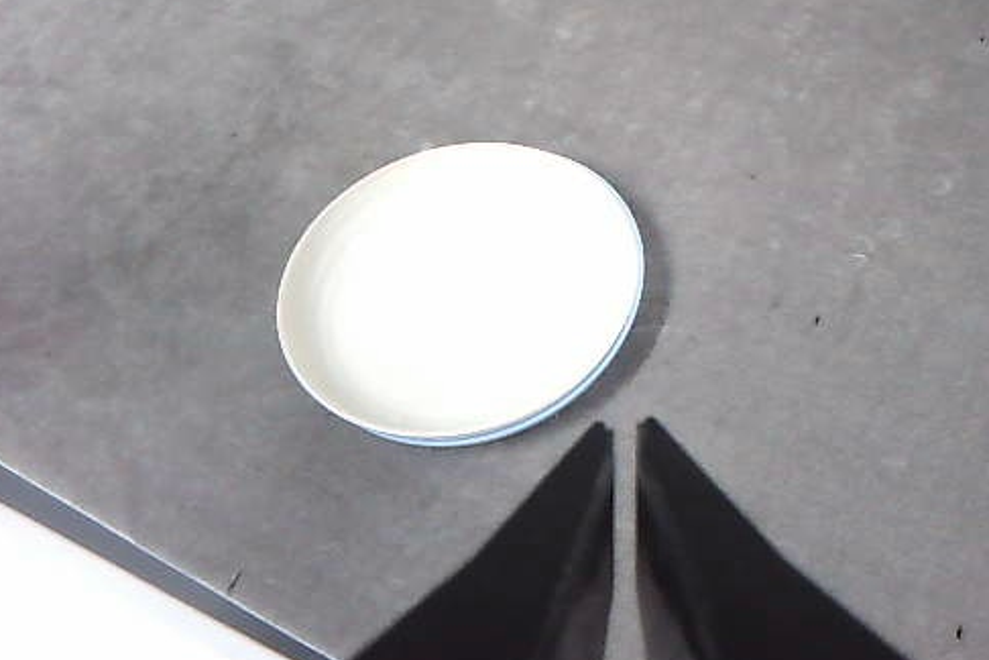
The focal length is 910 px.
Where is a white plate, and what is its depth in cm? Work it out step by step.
Location: (462, 294)
Opposite edges: (279, 294), (640, 294)
Apparent span = 640 - 279 = 361 px
True span ~ 21.5 cm
Depth = focal length * true span / apparent span = 910 * 21.5 / 361 = 54.2 cm
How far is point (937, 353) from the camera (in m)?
0.478
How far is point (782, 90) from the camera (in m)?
0.603
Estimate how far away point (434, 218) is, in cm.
57.1
